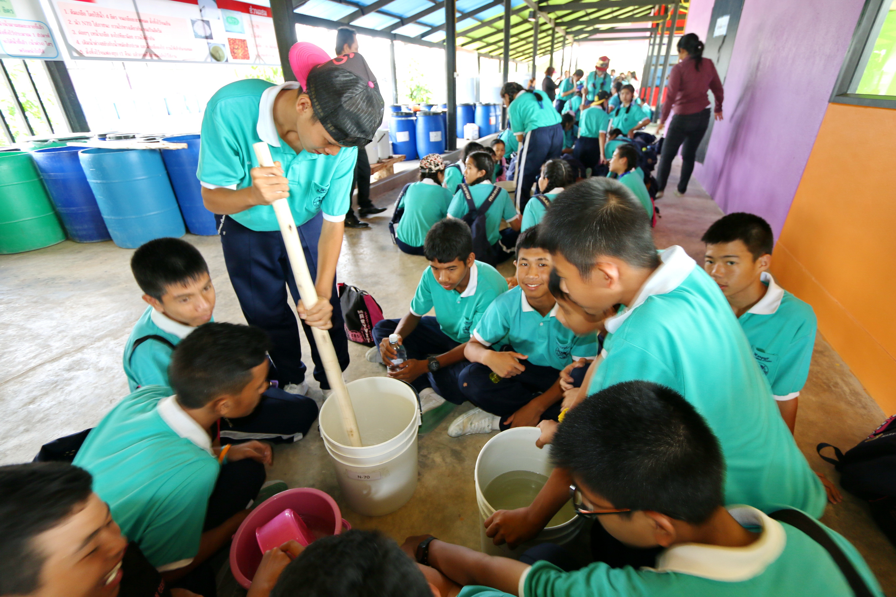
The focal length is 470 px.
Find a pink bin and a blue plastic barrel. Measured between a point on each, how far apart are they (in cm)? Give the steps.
Pink bin: pixel (271, 507), depth ≈ 120.0 cm
Blue plastic barrel: pixel (133, 194), depth ≈ 305.3 cm
Gap in the image plane ≈ 198.6 cm
Depth gap = 305.3 - 120.0 = 185.3 cm
Total distance = √(gap in the image plane² + depth gap²) = √(198.6² + 185.3²) = 271.6 cm
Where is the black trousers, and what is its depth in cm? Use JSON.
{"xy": [688, 145], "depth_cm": 405.9}
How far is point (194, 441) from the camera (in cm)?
114.2
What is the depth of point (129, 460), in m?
1.04
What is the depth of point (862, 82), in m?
1.98
